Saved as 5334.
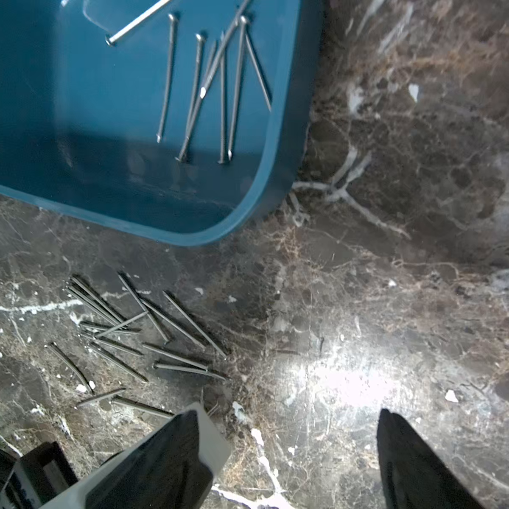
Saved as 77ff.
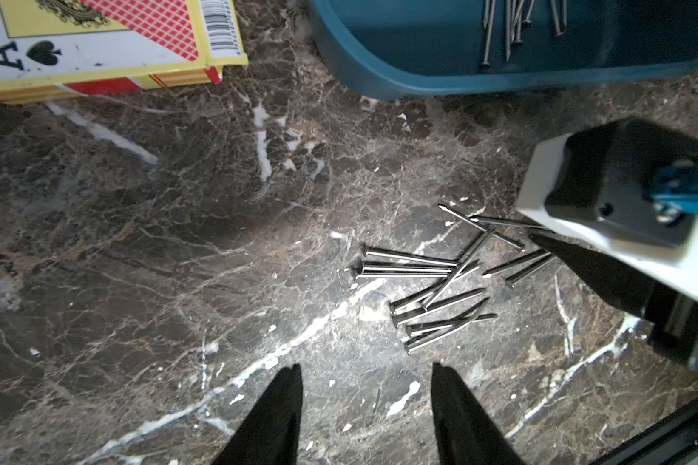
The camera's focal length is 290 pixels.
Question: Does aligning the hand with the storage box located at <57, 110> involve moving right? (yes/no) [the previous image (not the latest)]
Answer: No.

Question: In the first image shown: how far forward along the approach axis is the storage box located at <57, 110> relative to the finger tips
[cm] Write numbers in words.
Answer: Twenty centimetres.

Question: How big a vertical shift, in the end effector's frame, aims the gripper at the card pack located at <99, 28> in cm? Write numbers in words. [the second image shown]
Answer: Ten centimetres up.

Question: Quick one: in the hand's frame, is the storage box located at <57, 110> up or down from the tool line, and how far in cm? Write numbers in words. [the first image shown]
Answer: Nine centimetres up.

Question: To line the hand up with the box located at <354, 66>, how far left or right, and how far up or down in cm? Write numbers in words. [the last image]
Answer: One centimetre to the left, nine centimetres up.

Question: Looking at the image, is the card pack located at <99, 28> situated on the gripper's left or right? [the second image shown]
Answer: Left.

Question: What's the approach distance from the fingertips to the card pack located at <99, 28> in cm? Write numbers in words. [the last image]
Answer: Eight centimetres.

